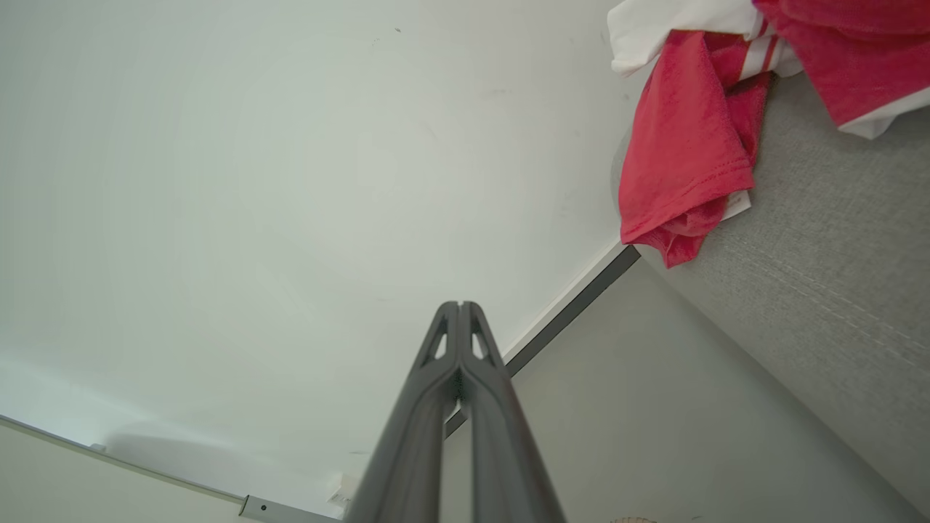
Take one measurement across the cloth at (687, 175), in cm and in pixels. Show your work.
Real size ≈ 15.6 cm
Opposite edges: (669, 267), (716, 33)
Size in pixels = sqrt((716 - 669)^2 + (267 - 33)^2) = 239 px
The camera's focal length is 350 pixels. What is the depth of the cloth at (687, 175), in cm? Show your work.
Depth = focal length * real size / size in pixels = 350 * 15.6 / 239 = 22.8 cm
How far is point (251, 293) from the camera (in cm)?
69.0
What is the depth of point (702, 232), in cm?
22.8
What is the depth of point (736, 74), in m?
0.206
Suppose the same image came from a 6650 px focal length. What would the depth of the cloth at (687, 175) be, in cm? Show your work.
Depth = focal length * real size / size in pixels = 6650 * 15.6 / 239 = 434.1 cm
